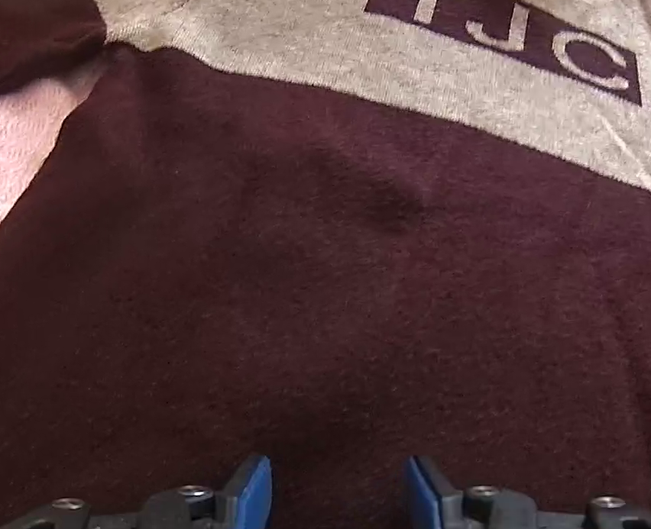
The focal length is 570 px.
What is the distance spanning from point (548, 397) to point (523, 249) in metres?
0.063

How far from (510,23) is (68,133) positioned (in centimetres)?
23.5

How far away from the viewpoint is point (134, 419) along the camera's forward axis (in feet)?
0.557

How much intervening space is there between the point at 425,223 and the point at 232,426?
0.351 feet

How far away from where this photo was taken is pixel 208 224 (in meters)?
0.214

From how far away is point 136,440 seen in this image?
0.166 meters

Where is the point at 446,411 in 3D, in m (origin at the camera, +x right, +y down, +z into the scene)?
(0.039, 0.047, 0.178)

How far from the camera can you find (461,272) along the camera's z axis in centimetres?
21.0

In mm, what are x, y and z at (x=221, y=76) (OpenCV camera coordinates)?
(-49, -89, 257)

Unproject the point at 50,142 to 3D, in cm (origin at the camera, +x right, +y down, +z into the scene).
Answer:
(-12.9, -6.1, 24.6)

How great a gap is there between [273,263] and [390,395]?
0.064 metres

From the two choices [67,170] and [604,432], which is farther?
[67,170]

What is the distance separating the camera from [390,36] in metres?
0.279

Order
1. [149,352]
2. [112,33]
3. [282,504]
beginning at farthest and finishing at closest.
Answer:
[112,33]
[149,352]
[282,504]

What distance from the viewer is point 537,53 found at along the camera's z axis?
283 millimetres

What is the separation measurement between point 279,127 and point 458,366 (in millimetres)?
126

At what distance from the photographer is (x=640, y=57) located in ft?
0.969

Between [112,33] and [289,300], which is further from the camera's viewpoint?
[112,33]

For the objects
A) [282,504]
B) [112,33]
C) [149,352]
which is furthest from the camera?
[112,33]

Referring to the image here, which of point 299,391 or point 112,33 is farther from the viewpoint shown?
point 112,33

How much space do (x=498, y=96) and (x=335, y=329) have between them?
15.1cm

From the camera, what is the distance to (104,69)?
26.3cm

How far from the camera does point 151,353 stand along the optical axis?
18.3 cm
